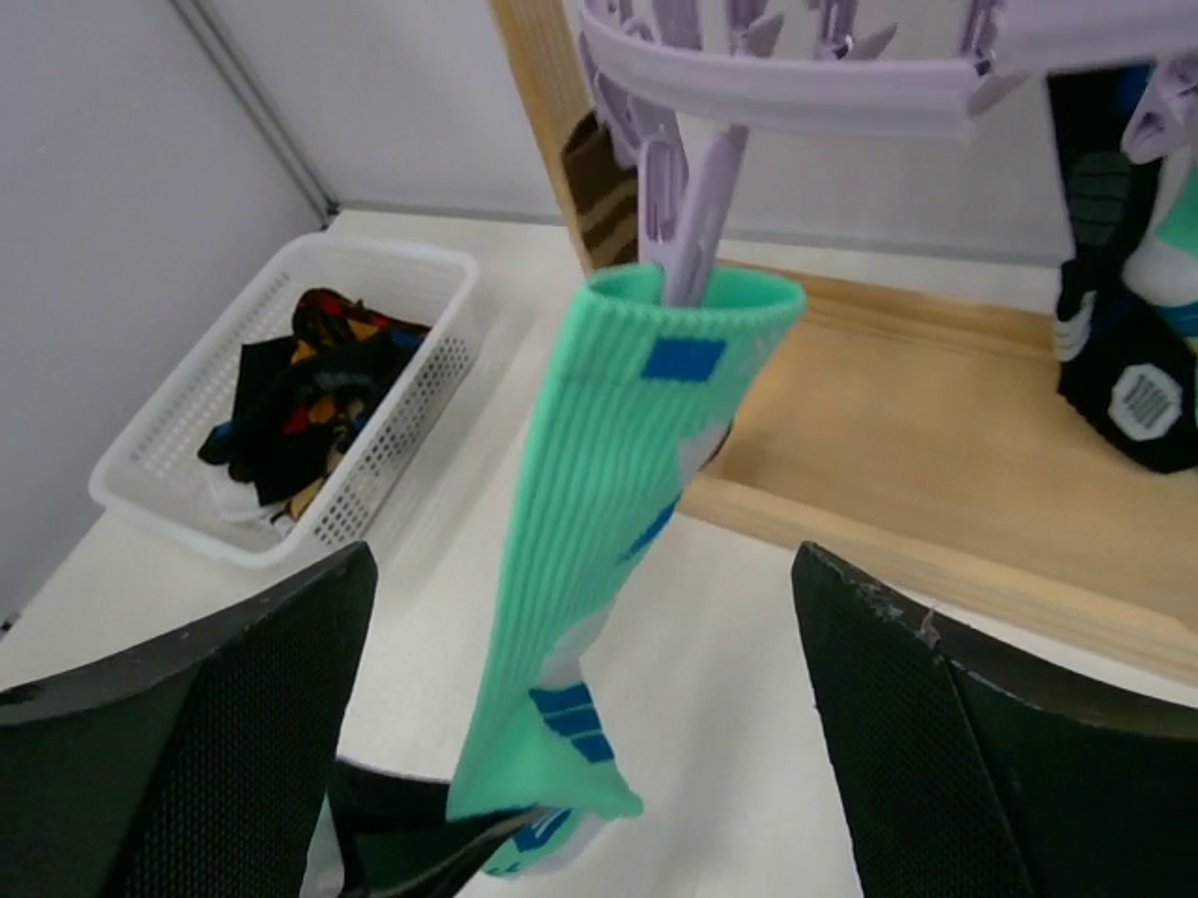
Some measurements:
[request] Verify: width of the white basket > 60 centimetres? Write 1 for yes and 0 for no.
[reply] 0
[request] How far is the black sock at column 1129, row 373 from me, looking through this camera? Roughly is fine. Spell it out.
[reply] Forty-seven centimetres.
